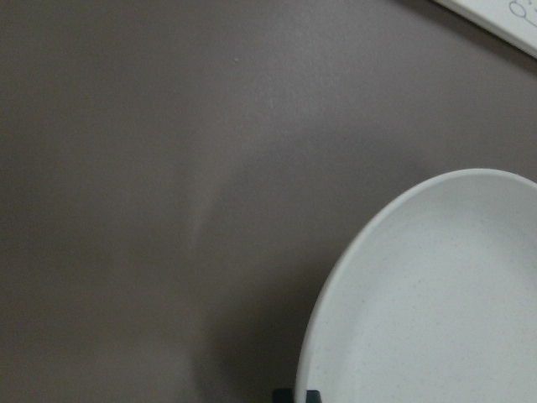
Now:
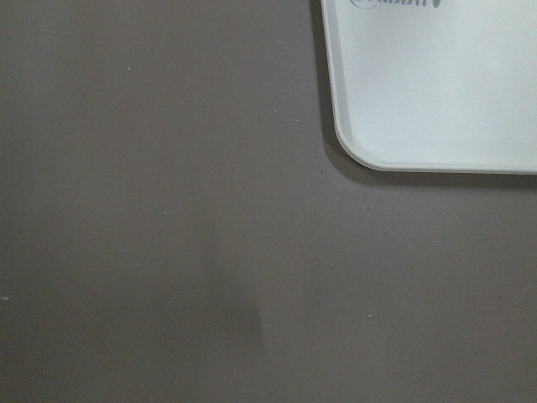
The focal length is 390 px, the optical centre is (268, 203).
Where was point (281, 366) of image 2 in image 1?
[125, 89]
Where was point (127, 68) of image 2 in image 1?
out of view
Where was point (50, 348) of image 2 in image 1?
out of view
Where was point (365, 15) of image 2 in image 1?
out of view
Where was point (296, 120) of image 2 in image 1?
out of view
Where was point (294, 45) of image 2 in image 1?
out of view
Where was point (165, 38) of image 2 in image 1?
out of view
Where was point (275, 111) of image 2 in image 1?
out of view
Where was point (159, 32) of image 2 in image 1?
out of view
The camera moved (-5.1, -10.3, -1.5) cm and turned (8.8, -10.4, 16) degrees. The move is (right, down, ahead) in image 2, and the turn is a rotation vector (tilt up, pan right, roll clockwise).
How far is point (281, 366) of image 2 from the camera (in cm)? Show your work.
In image 1: (125, 89)
Lens distortion: small
With the camera's turn undone = (125, 89) rotated by (-8.8, 10.4, -16) degrees = (187, 186)
Parallax in y = 186 - 366 = -180 px
Pixels from centre = 186 - 203 = -17 px
Depth = (focal length * move down - pixels from centre * move ahead) / parallax = (390 * (-10.3) - (-17) * (-1.5)) / (-180) = (-4017 - 25.5) / (-180) = -4042.5 / (-180) = 22.5 cm
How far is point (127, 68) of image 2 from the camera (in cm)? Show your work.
In image 1: out of view, so can't triangulate
Estimated depth: about 28.2 cm
